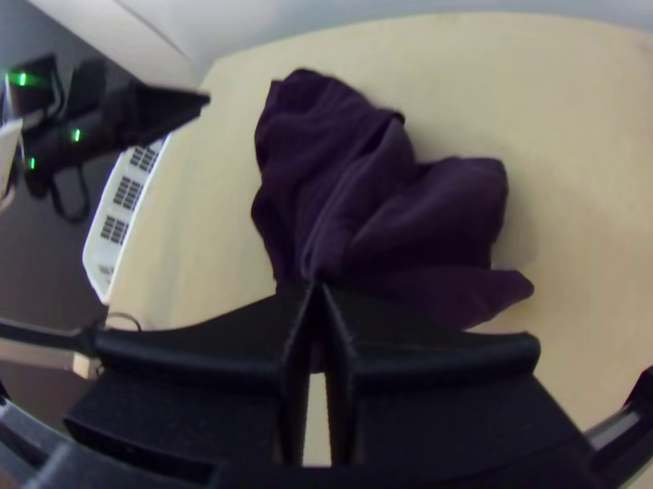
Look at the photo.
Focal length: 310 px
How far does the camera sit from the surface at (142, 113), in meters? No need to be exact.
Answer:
Roughly 0.22 m.
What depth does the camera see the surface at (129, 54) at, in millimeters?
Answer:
It's roughly 1005 mm from the lens.
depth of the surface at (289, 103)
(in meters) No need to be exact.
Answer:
It's roughly 0.38 m from the lens.
